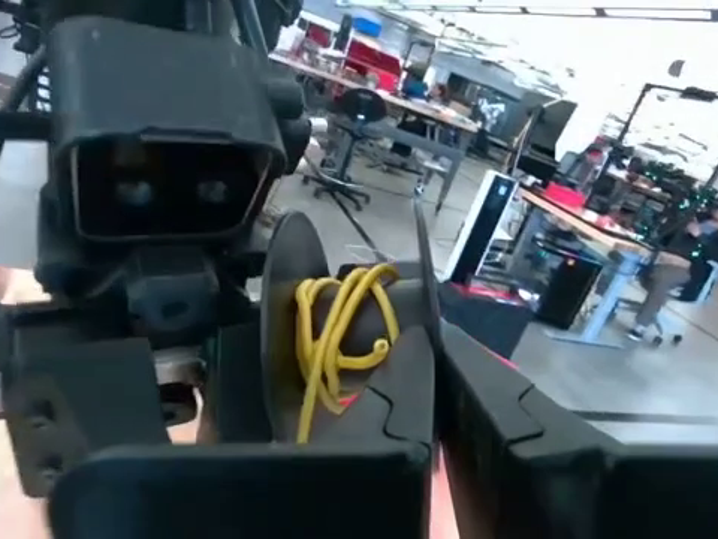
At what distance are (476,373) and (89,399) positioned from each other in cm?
9.3

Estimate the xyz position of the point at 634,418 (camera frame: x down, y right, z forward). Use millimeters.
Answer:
(833, 1545, 2593)

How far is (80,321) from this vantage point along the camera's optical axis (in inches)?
5.09

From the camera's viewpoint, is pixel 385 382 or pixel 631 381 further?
pixel 631 381

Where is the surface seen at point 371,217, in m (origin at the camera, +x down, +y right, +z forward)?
(-0.470, 0.122, 4.381)

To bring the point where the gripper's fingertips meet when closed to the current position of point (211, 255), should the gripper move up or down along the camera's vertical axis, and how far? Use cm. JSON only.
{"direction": "up", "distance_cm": 2.2}

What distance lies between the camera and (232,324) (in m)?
0.140

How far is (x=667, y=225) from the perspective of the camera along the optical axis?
10.971ft

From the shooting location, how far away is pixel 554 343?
126.08 inches

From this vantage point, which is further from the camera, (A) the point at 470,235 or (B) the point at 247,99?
(A) the point at 470,235

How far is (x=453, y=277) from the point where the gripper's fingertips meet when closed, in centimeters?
273.4

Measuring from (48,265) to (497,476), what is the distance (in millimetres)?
121

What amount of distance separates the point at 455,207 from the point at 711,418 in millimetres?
2958

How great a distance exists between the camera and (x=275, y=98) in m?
0.131

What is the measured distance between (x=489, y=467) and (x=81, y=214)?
0.108m

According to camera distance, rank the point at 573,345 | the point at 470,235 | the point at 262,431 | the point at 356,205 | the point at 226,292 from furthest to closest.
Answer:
1. the point at 356,205
2. the point at 573,345
3. the point at 470,235
4. the point at 226,292
5. the point at 262,431

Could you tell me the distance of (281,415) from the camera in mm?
112

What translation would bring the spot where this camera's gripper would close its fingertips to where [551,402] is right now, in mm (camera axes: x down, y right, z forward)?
(1, 11, -41)

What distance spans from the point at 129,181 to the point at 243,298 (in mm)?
43

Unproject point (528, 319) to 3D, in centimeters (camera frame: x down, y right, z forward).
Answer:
(27.5, 93.6, 259.7)

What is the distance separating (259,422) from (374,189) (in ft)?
16.418

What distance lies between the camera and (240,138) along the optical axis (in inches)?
4.58

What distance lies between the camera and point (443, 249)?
394.0 centimetres

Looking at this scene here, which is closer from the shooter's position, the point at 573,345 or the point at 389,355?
the point at 389,355

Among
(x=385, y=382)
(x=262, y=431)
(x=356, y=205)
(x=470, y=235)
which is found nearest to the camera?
(x=385, y=382)

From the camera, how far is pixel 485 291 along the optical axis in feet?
8.599

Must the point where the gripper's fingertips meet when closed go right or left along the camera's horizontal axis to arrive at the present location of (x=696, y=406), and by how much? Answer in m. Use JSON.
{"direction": "right", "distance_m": 2.145}
